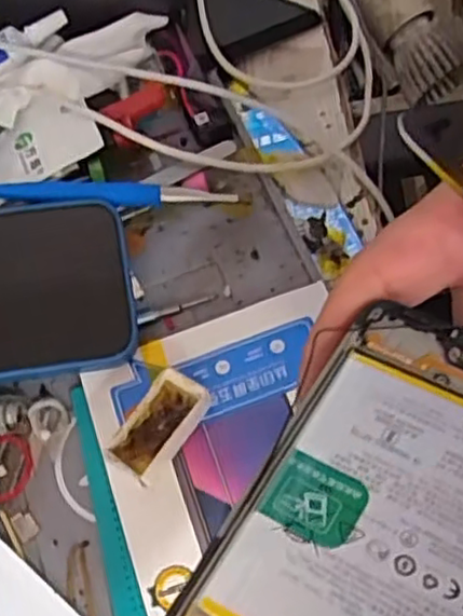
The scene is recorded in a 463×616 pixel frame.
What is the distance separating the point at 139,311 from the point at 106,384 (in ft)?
0.142

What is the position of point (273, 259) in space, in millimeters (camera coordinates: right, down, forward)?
(20, -22, 352)

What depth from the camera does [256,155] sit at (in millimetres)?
374

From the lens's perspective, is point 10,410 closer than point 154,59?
Yes

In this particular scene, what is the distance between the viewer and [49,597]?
278 mm

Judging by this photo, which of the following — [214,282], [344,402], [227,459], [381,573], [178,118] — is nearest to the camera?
[381,573]

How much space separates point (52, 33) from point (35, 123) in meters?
0.058

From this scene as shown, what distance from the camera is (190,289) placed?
34.8 centimetres

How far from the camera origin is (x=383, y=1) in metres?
0.465

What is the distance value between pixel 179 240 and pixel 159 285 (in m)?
0.027

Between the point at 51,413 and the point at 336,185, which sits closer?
the point at 51,413

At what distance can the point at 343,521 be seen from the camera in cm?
17.2

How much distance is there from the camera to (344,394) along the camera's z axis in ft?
0.636

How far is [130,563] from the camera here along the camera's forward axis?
0.937 feet

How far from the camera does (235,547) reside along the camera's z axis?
17.0cm

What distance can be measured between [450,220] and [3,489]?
21.5cm

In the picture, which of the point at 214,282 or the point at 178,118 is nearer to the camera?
the point at 214,282

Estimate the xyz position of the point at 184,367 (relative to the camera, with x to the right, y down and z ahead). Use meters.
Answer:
(-0.022, 0.028, 0.321)

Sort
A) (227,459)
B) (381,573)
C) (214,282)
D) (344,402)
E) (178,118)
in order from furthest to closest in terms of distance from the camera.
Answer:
(178,118)
(214,282)
(227,459)
(344,402)
(381,573)

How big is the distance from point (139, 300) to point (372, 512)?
19.9 centimetres

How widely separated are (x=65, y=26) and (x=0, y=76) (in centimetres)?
4.4

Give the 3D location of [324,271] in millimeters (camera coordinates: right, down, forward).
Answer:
(44, -16, 350)

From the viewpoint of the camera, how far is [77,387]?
32.4 centimetres
